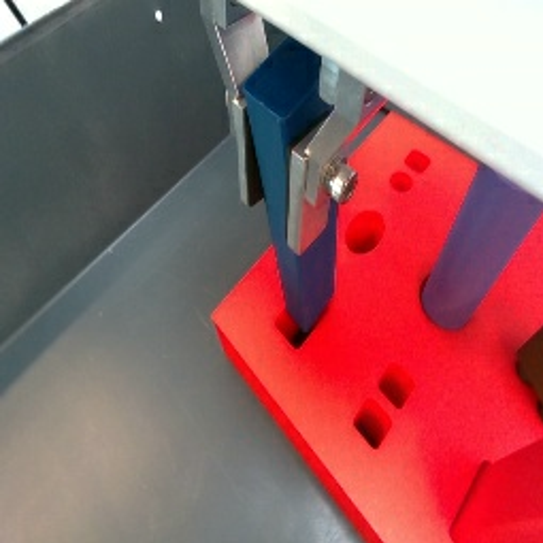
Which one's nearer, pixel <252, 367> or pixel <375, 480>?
Pixel <375, 480> sits closer.
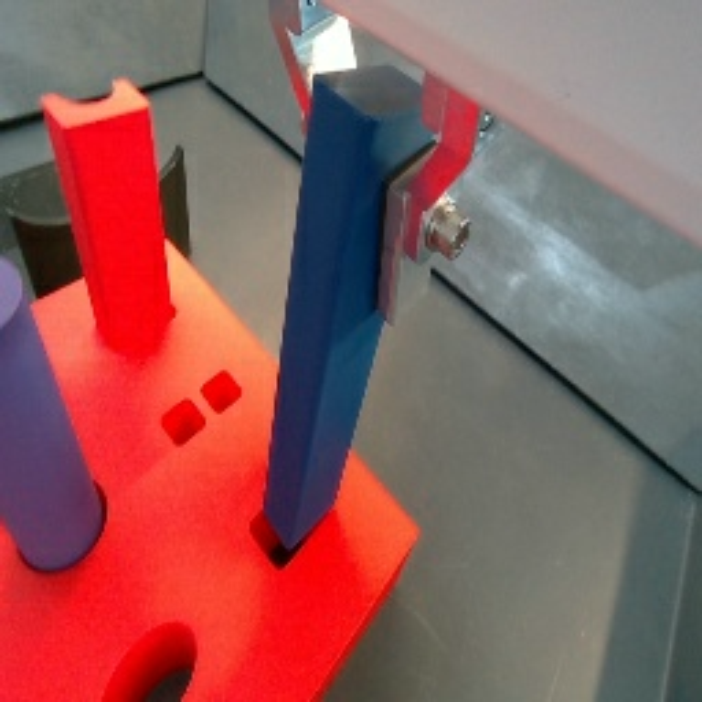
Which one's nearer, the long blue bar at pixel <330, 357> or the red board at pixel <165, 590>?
The long blue bar sits closer.
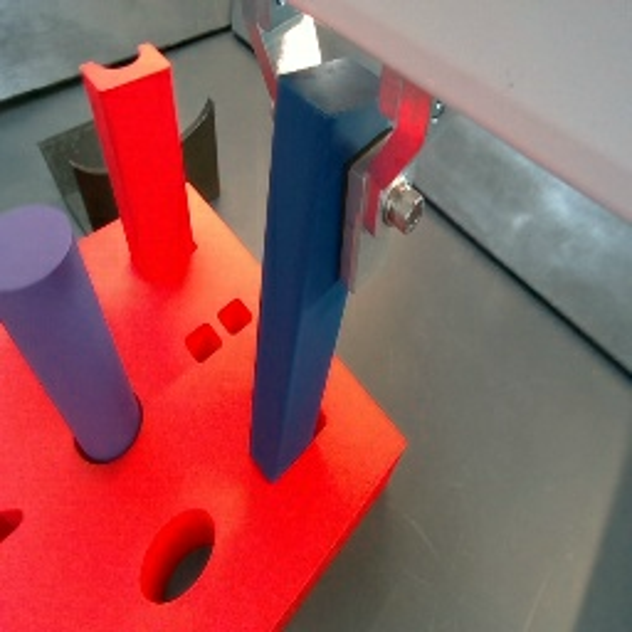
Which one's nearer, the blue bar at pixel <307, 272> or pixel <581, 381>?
The blue bar at pixel <307, 272> sits closer.
